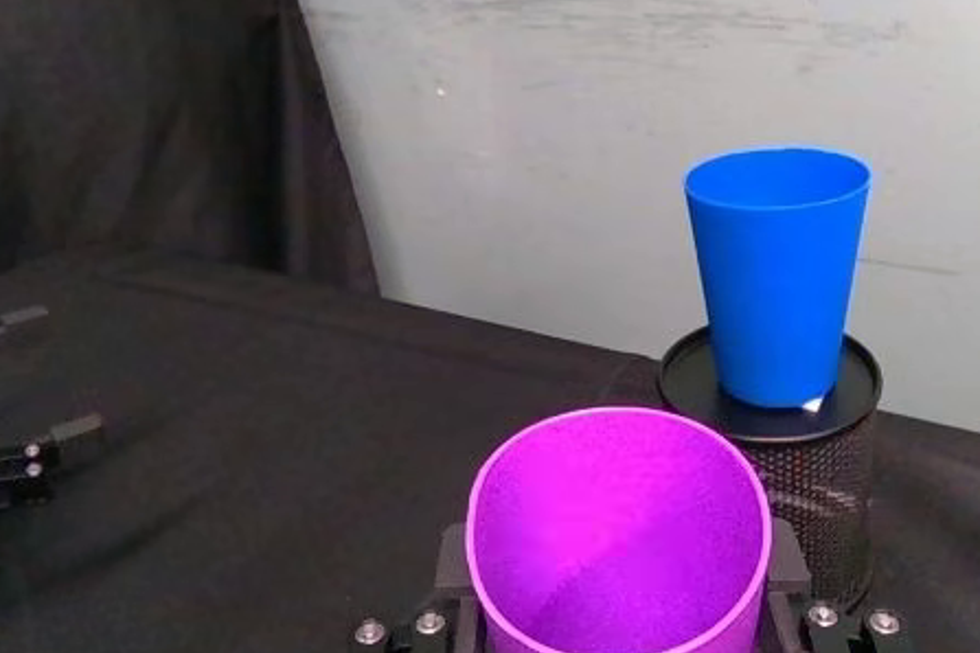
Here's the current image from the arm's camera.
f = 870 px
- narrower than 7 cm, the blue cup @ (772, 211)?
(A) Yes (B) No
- A
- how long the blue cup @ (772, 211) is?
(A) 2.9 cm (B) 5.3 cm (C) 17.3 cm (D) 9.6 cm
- D
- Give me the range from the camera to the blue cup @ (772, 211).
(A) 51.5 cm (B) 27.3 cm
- B
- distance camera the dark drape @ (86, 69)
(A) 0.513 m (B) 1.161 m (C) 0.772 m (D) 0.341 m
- C
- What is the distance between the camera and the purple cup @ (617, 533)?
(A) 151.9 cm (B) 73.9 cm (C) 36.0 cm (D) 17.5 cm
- D
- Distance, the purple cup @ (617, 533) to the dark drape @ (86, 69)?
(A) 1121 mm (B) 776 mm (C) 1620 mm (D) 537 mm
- B
